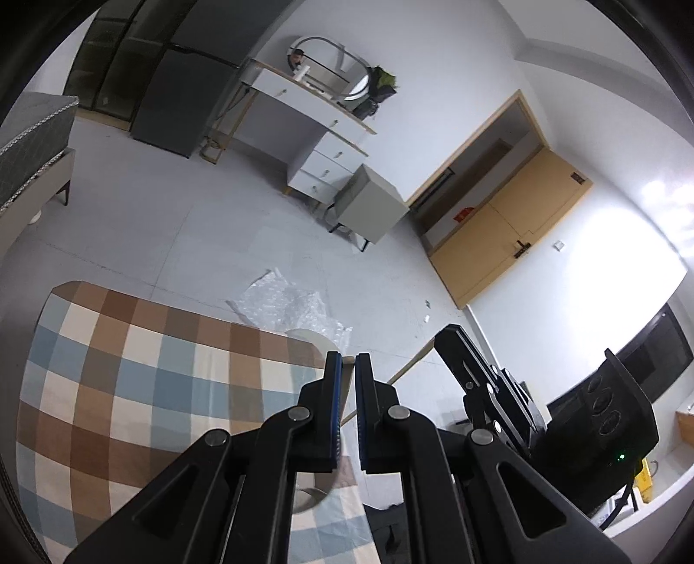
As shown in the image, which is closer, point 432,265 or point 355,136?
point 355,136

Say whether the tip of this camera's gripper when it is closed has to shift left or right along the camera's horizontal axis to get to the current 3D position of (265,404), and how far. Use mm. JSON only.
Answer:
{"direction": "left", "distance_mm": 138}

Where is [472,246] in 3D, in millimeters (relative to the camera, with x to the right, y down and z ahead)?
(1393, -552, 2690)

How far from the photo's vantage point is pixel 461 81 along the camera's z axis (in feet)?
5.04

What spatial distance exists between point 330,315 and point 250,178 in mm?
1107

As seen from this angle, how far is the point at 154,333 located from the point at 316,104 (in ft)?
4.92

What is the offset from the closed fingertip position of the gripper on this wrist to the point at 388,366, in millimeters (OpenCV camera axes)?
(212, 317, 1174)

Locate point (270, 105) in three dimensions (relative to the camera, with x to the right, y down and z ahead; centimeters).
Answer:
(-56.5, -142.3, 157.2)

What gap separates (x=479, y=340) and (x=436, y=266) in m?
1.00

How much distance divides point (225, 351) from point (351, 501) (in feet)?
1.17

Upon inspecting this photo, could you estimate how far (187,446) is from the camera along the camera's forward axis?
0.29 meters

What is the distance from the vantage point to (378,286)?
178.7 centimetres

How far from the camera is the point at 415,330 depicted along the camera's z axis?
173.7 centimetres

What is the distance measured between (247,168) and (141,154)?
790 millimetres

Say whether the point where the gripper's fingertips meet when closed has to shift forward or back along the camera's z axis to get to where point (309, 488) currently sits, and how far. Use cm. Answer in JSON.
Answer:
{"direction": "forward", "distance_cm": 13.1}

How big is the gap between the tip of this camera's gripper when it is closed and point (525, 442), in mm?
146

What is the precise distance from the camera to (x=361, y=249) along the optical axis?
6.549 ft

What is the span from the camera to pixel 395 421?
73 millimetres

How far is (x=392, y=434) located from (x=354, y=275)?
1615 millimetres

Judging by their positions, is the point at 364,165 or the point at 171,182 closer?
the point at 171,182

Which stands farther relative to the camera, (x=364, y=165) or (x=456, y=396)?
(x=364, y=165)

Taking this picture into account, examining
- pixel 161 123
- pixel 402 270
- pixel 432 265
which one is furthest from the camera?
pixel 432 265

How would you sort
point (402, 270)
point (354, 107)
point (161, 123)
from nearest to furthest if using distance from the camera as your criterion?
1. point (161, 123)
2. point (354, 107)
3. point (402, 270)

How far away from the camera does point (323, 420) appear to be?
0.08 metres

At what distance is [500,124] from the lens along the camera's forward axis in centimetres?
300.5

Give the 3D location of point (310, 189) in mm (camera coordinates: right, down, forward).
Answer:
(-244, -737, 1737)

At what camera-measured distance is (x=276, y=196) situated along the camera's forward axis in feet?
5.53
